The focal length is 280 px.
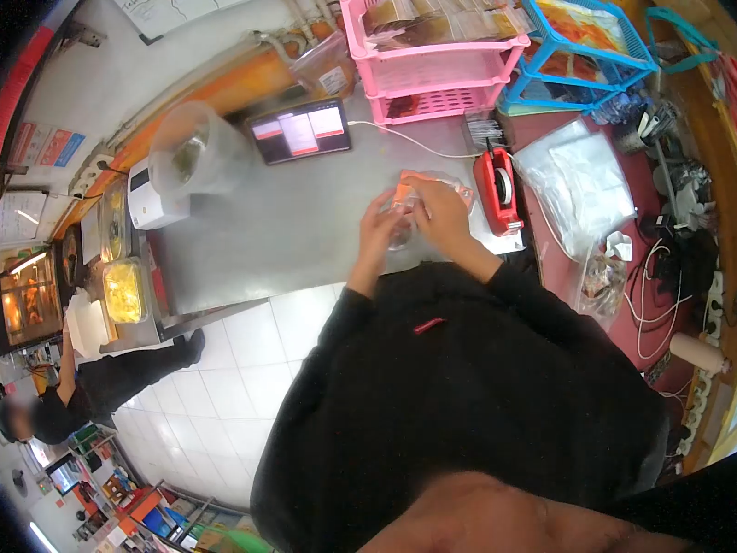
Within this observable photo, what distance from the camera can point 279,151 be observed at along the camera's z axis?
68.4cm

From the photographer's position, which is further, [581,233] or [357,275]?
[581,233]

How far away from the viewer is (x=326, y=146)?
67.5cm

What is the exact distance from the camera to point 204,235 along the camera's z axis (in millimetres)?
810

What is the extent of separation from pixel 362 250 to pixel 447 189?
16.7 cm

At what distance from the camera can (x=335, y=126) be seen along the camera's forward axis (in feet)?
2.043

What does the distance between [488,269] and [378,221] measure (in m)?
0.192

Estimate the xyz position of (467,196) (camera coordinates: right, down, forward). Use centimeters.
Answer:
(22.3, -18.4, 59.8)

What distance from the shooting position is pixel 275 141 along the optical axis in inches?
25.93

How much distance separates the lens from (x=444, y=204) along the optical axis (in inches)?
15.37

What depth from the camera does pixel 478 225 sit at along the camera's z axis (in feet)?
2.286

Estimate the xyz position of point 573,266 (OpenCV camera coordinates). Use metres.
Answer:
(0.521, -0.030, 0.584)

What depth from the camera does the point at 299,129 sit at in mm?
639

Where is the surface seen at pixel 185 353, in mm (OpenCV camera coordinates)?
(-1439, 582, 1813)

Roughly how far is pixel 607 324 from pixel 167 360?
2764mm

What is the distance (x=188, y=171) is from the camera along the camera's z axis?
0.651 meters

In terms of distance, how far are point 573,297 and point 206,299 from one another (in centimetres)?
108.5

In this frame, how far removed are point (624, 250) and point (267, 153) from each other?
39.25 inches

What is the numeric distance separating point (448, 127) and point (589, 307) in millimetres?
571
